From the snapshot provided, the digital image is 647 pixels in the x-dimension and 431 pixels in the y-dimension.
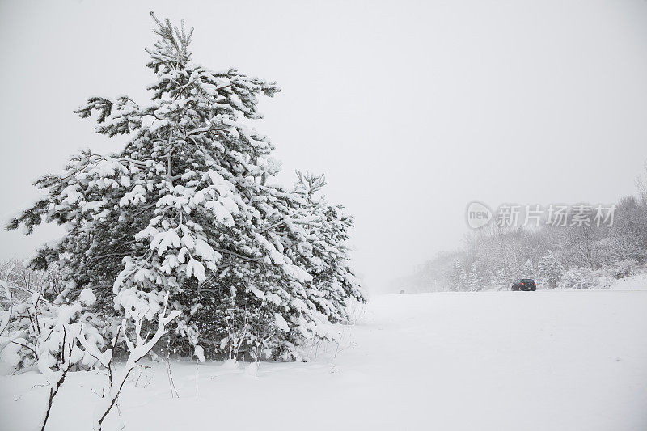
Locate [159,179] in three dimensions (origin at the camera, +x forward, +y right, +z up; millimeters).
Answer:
(5395, -2992, 665)

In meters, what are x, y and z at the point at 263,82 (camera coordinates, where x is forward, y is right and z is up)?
(5.95, -1.21, 2.67)

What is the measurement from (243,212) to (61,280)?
3762 mm

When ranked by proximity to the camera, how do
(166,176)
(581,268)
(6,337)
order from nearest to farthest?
1. (6,337)
2. (166,176)
3. (581,268)

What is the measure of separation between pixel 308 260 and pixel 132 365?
18.0 ft

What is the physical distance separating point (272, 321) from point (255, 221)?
1957 mm

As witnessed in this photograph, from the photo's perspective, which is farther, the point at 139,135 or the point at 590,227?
the point at 590,227

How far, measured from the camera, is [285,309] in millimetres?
5680

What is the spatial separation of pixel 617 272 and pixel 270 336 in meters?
36.0

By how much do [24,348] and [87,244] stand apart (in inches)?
67.0

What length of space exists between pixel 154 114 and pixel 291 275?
3726mm

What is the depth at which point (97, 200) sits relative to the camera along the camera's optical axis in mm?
4762

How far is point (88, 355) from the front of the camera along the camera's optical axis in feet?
13.4

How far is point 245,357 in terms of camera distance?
670cm

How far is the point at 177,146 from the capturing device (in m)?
5.48

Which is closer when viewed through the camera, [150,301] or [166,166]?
[150,301]

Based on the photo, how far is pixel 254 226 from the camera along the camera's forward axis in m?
5.29

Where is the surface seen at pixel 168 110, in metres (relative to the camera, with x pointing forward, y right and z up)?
(5.14, -2.69, 1.83)

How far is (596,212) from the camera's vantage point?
127ft

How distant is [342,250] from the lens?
10016mm

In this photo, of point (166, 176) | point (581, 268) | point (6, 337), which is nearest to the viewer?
point (6, 337)

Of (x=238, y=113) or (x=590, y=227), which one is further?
(x=590, y=227)

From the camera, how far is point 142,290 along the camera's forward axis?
4508mm
